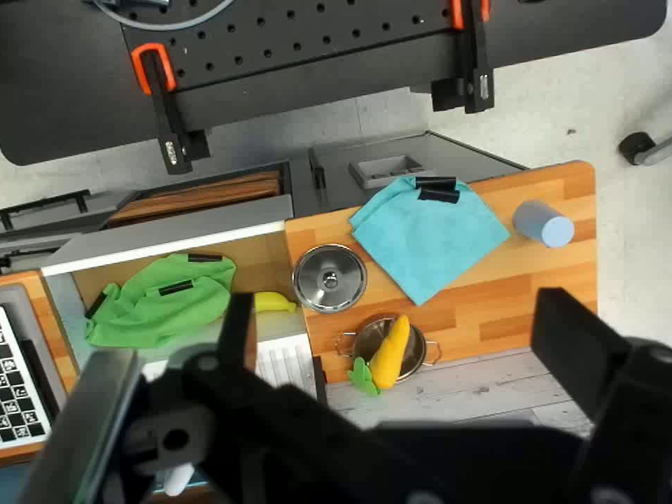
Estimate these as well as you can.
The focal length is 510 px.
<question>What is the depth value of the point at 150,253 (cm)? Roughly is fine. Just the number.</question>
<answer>72</answer>
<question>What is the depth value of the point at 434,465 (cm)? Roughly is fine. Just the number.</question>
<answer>8</answer>
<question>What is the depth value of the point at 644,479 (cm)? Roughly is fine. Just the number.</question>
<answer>7</answer>
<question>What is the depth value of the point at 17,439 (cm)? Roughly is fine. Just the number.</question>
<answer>71</answer>
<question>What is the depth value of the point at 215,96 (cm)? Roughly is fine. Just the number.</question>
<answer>48</answer>
